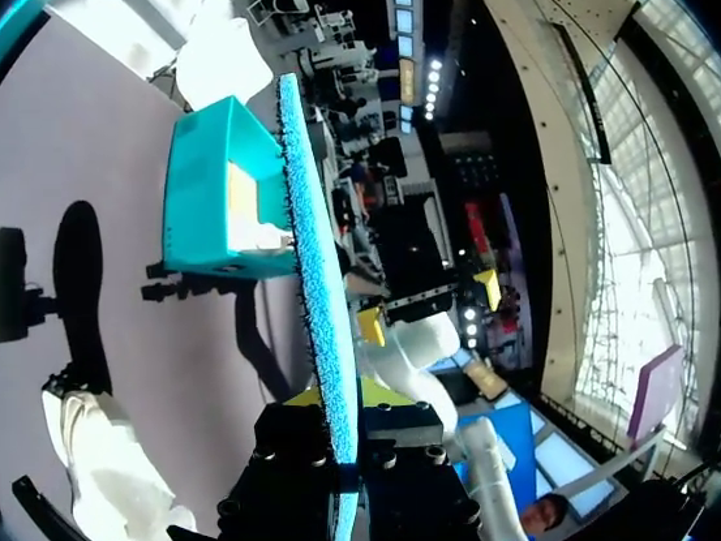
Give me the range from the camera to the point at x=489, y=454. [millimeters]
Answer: 491 millimeters.
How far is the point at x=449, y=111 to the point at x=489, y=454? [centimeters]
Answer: 745.7 centimeters.
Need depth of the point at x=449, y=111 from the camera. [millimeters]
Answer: 6047 millimeters.
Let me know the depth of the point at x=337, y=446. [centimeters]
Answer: 6.4 centimeters.
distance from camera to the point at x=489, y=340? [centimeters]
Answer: 590.2 centimeters.
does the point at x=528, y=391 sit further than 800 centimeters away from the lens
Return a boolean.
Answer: False
